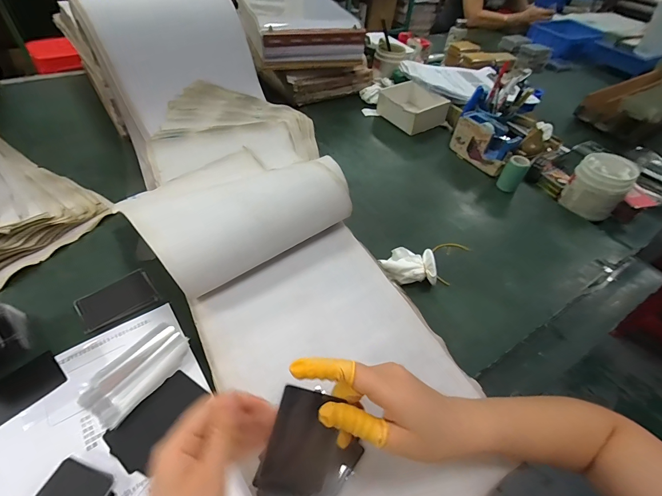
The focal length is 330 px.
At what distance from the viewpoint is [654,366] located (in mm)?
1248

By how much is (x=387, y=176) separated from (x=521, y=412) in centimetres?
48.1

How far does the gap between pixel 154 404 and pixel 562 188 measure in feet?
2.627

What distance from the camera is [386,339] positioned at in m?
0.402

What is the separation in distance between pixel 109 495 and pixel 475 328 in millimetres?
455

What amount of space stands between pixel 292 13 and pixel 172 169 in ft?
2.095

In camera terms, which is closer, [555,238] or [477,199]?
[555,238]

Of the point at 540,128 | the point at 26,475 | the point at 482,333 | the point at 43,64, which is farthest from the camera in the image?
the point at 43,64

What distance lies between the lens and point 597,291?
0.531 m

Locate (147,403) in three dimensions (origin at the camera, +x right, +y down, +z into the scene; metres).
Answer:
(-0.203, 0.173, 0.370)

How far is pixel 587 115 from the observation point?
866 millimetres

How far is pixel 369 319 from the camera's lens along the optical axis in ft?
1.356

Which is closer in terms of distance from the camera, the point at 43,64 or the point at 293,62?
the point at 293,62

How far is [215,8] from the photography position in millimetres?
619

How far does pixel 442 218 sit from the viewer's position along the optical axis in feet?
2.045

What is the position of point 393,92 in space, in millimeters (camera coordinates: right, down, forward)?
(170, -424, 907)

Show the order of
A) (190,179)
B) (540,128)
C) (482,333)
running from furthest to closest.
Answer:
1. (540,128)
2. (190,179)
3. (482,333)

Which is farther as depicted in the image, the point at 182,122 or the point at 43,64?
the point at 43,64

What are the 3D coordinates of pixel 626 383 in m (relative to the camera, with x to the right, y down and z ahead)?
(1.063, 0.486, 1.199)

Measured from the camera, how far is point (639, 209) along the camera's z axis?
65.8 cm

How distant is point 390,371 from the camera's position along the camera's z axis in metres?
0.271

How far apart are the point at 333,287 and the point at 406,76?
0.696 meters

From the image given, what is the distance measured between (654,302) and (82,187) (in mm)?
1752
